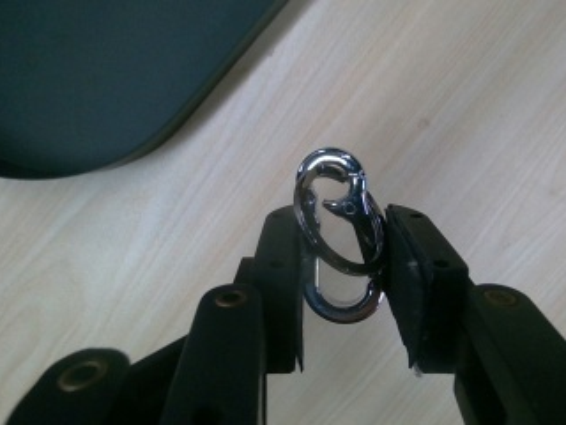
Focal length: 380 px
> Need to know how much deeper the silver clasp @ x=336, y=232 is than point x=506, y=385.
14.8 cm
> Find out if point x=128, y=324 is farther than 50 cm from the camera
Nope
> From where this photo was taken, how far away is point x=292, y=117?
19.2 cm
> Guess how far point x=289, y=402 is from the lens.
21.9 cm
> Say whether point x=221, y=41 is located less than 30 cm from the camera that shot this.
Yep
